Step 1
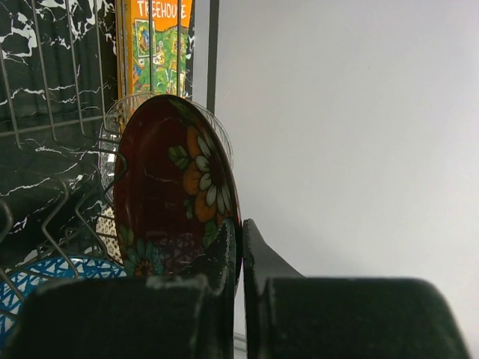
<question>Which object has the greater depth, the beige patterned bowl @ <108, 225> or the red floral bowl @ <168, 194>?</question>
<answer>The beige patterned bowl</answer>
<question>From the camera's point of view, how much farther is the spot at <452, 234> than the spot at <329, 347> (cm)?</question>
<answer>47.4 cm</answer>
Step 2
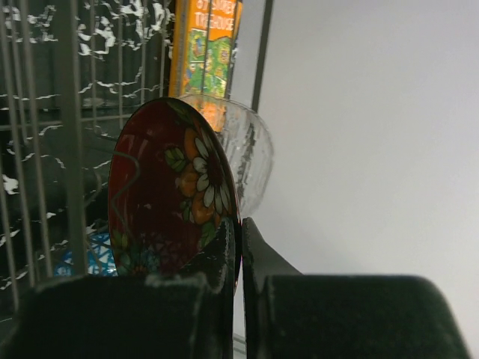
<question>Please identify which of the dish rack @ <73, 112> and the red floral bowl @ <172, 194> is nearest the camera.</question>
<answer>The red floral bowl</answer>
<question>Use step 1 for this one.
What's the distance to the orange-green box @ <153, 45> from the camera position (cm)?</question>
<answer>35.5 cm</answer>
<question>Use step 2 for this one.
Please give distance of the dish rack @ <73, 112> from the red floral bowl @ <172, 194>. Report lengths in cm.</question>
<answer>13.6 cm</answer>
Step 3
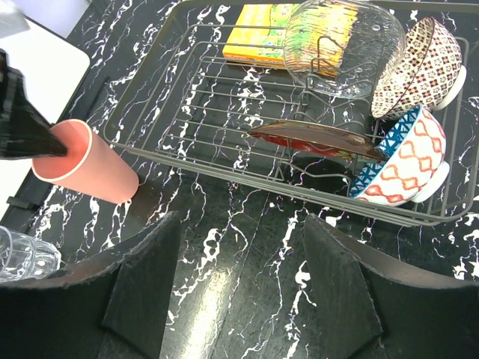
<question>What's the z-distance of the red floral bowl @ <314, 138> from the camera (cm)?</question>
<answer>27.2 cm</answer>
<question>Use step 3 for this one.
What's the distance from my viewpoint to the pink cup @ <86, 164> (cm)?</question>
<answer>35.1 cm</answer>
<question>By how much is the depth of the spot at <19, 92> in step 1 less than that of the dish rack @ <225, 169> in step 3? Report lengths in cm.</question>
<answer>20.8 cm</answer>
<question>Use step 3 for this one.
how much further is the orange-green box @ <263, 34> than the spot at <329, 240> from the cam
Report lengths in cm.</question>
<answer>39.4 cm</answer>
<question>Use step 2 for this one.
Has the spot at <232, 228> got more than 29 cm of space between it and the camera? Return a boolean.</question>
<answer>False</answer>
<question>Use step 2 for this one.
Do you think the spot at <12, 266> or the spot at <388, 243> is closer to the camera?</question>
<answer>The spot at <12, 266></answer>
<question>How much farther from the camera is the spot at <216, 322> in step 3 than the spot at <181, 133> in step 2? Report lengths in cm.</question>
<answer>18.3 cm</answer>
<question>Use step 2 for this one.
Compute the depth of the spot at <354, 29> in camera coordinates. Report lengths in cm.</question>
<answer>46.7 cm</answer>
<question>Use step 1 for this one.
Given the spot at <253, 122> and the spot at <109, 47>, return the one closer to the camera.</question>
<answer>The spot at <109, 47></answer>
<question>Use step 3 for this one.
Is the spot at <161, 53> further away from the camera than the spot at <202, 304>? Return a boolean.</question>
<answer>True</answer>
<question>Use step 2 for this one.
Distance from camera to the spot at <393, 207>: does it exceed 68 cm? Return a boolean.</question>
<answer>False</answer>
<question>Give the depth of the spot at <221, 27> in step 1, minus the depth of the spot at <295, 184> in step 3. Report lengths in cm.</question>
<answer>8.9 cm</answer>
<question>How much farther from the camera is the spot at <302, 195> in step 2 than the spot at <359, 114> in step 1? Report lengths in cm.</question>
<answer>9.0 cm</answer>
